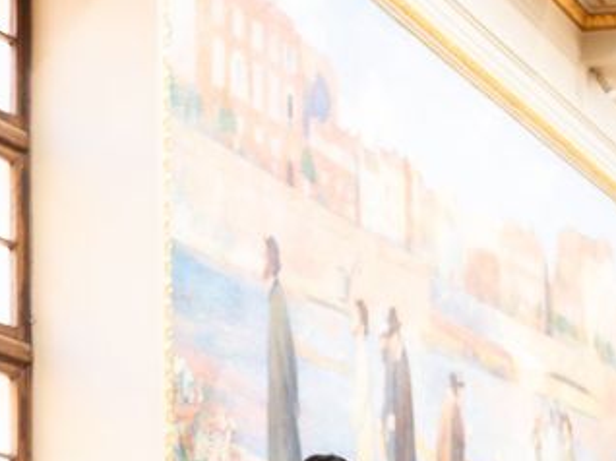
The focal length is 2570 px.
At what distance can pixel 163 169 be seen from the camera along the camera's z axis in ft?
42.3

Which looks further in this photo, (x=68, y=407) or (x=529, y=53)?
(x=529, y=53)

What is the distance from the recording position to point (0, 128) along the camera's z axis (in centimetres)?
1256

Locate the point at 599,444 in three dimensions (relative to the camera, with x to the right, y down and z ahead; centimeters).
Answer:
(255, 187, 2241)

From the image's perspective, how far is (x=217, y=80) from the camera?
13.8 metres

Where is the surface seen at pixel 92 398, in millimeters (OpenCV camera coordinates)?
(-1065, 826, 12693)

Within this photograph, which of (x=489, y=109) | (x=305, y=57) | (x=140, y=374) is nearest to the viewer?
(x=140, y=374)

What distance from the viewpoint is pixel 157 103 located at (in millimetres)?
12890

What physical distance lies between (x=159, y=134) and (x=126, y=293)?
0.82 m

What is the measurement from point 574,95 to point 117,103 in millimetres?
9539

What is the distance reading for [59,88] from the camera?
13030 millimetres

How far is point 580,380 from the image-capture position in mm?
21857

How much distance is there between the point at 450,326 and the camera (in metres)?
18.2

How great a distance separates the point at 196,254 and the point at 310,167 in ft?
6.90

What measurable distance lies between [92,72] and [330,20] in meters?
3.13

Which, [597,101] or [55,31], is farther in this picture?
[597,101]

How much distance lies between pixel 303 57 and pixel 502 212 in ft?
15.8

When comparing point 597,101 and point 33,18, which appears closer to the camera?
point 33,18

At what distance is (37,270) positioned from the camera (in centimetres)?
1287

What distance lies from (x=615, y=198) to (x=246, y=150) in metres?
9.66

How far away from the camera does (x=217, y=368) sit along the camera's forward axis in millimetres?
13534

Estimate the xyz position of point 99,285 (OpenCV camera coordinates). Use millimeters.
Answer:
(-1034, 274, 12780)

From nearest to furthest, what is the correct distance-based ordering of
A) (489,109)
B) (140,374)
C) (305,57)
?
1. (140,374)
2. (305,57)
3. (489,109)
